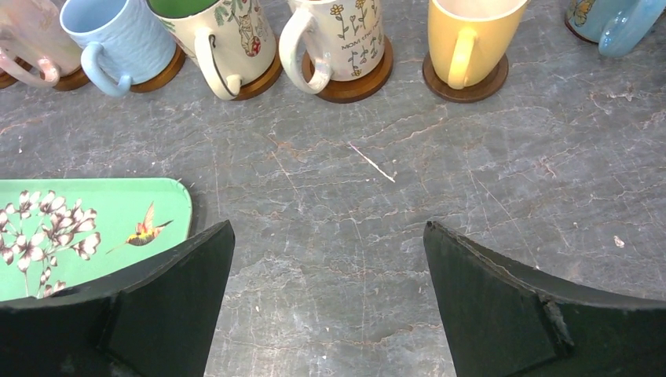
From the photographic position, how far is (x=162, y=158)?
0.420 m

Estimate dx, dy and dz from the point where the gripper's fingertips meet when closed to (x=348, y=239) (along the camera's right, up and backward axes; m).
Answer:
(0.019, -0.033, -0.189)

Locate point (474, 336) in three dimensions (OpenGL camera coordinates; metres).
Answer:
(0.042, -0.043, -0.098)

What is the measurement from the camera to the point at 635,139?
31.7 cm

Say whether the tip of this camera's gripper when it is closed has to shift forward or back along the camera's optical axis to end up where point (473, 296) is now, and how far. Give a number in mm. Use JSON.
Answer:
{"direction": "back", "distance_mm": 51}

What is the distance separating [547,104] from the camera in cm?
34.6

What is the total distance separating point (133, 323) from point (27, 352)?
22 millimetres

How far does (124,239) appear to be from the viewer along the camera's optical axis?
1.265 feet

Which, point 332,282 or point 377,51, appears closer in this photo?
point 332,282

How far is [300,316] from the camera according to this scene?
32.3cm

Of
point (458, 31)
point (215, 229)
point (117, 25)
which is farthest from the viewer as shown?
point (117, 25)

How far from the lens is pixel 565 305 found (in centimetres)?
6.0

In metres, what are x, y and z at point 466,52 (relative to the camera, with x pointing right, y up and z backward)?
(0.108, 0.110, -0.271)

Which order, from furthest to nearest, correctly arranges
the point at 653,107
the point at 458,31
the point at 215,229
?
the point at 653,107 → the point at 458,31 → the point at 215,229

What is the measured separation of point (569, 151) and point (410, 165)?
15.1 cm

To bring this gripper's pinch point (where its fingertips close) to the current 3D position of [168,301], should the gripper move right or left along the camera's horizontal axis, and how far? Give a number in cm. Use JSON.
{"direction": "left", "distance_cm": 4.2}

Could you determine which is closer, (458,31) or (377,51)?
(458,31)

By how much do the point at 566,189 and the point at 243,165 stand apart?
1.087 ft

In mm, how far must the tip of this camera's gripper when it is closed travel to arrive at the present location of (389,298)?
191

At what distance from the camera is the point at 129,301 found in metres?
0.074

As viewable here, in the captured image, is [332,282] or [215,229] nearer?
[215,229]

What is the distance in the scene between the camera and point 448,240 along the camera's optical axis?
0.120 metres

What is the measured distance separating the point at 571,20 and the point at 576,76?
0.225ft

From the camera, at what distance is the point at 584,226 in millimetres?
301

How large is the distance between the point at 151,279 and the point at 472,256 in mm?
88

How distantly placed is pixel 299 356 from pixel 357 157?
0.671 feet

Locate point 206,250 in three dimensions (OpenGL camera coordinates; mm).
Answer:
(-43, -21, -117)
